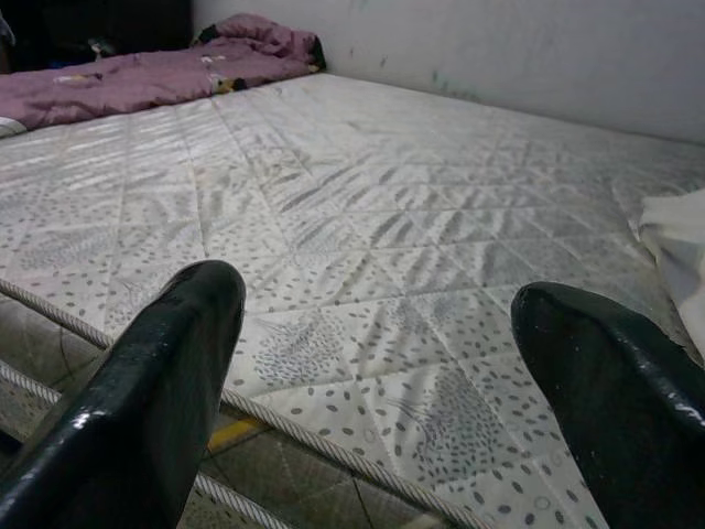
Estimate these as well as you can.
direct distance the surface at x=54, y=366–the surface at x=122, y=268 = 0.121 m.
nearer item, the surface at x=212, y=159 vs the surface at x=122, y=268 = The surface at x=122, y=268.
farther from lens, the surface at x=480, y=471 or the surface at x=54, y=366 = The surface at x=54, y=366.
